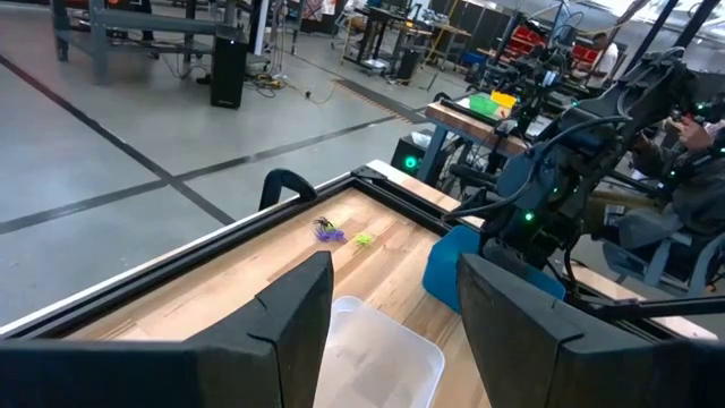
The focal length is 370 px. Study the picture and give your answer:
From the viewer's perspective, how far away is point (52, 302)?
4.130ft

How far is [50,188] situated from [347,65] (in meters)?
4.681

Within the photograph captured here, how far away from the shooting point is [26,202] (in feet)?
5.281

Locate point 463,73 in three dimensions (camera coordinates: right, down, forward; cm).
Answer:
(139.8, -189.0, 516.3)

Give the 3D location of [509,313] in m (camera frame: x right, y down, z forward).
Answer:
(0.029, 0.022, 0.074)

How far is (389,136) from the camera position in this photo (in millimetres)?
3749

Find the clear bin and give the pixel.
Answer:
[374,357]

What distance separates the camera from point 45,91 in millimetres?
2500

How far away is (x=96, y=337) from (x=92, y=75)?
347.1cm

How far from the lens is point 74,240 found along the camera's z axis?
1.507m

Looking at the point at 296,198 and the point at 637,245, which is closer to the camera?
the point at 296,198

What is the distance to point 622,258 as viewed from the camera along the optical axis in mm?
1845

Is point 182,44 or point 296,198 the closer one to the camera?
point 296,198

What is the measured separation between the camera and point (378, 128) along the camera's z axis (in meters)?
3.858

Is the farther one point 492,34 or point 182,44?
point 492,34

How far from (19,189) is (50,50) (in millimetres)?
2206

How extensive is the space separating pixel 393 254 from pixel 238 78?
3007mm

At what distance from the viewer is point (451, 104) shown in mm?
1750
